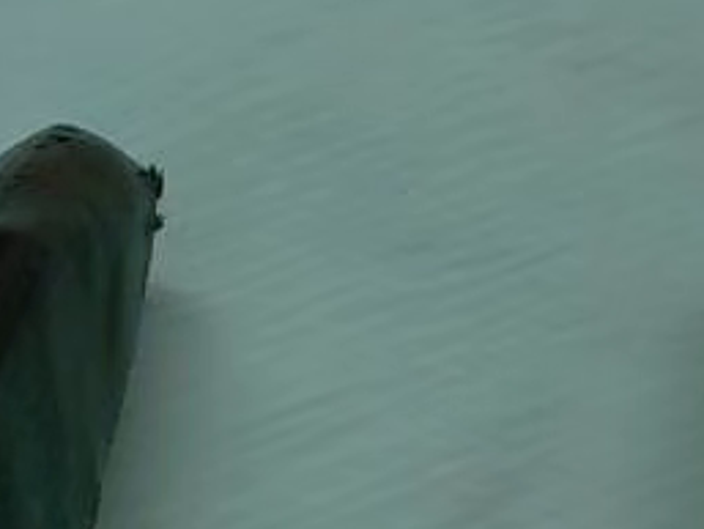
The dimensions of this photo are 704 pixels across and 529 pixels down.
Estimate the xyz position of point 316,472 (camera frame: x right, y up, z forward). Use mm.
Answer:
(-3, -19, 105)

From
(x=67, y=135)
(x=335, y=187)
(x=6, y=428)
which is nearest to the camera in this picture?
(x=6, y=428)

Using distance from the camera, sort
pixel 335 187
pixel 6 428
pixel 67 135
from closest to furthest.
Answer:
pixel 6 428 → pixel 67 135 → pixel 335 187

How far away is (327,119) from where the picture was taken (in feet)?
0.400

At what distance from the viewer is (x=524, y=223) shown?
118 millimetres

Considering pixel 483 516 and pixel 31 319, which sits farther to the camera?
pixel 483 516

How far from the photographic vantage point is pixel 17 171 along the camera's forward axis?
0.087 metres

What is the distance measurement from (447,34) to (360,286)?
0.111 ft

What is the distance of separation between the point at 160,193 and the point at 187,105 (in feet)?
0.037

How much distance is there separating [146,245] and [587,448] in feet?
0.148

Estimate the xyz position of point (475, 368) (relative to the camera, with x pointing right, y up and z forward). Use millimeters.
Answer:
(12, -10, 111)

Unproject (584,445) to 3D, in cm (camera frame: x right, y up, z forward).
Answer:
(2.2, -1.7, 10.8)

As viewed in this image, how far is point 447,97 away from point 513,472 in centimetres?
4.2

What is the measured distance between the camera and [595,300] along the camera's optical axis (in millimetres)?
114

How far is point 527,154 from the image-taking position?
121 mm

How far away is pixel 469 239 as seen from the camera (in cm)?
11.7

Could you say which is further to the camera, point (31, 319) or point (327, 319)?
point (327, 319)

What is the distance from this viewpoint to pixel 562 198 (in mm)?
119

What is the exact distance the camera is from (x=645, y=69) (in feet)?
0.420

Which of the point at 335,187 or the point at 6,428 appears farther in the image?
the point at 335,187

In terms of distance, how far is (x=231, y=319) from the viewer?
111 mm

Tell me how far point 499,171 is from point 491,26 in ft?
0.066

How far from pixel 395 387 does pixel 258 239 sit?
0.067 feet
